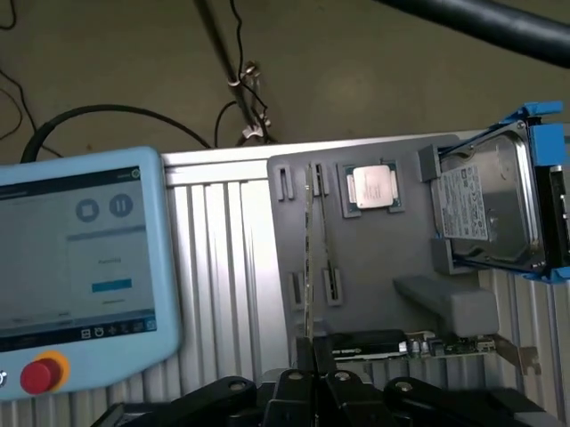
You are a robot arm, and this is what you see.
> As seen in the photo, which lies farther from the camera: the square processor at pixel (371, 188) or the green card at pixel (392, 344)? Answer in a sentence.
When the square processor at pixel (371, 188) and the green card at pixel (392, 344) are compared by camera distance, the farther is the square processor.
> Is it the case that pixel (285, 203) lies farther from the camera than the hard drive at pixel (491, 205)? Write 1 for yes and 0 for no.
1
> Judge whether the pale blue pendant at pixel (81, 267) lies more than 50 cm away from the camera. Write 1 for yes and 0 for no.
0
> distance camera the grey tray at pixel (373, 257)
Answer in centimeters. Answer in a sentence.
In camera coordinates, the grey tray at pixel (373, 257) has a depth of 36.9 cm.
